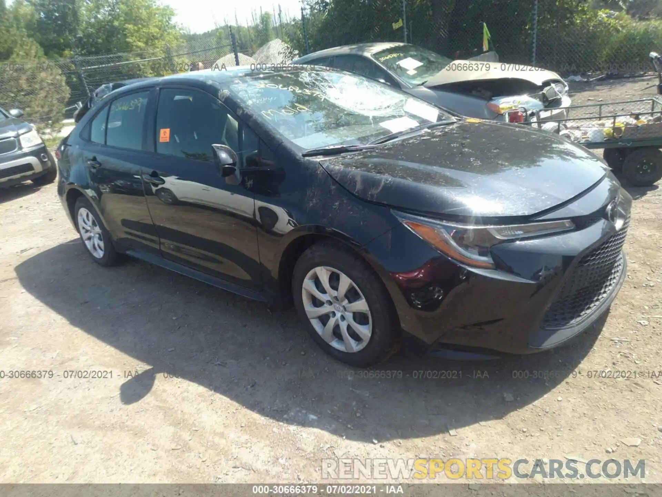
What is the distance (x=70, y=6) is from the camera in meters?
30.7

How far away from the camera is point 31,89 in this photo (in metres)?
14.6

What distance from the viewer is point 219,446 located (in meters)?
2.71

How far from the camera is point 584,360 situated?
297 cm

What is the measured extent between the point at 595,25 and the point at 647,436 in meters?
13.3

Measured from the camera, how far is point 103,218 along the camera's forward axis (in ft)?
15.5

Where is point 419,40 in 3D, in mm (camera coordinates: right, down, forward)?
(2333, -5479, 13750)

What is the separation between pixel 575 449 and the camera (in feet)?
7.88

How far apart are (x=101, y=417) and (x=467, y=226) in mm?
2348

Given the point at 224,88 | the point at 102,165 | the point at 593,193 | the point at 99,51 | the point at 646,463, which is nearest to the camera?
the point at 646,463

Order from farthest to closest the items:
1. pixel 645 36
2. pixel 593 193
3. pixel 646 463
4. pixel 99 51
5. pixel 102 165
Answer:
pixel 99 51
pixel 645 36
pixel 102 165
pixel 593 193
pixel 646 463

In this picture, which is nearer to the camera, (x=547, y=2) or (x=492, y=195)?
(x=492, y=195)

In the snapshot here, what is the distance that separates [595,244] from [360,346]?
1358 mm

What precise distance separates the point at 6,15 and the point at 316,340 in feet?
64.3

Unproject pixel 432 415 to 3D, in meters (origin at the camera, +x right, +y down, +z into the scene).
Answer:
(0.53, 0.88, 2.74)

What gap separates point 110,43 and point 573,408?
34.1 meters

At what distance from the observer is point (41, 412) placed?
126 inches

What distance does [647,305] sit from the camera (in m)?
3.37

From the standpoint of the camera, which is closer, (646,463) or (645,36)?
(646,463)

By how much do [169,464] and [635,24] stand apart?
1524cm

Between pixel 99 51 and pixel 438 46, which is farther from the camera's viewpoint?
pixel 99 51

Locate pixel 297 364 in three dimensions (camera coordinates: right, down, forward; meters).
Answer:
(-0.21, 0.73, 3.28)

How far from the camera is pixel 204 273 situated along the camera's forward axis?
387 cm
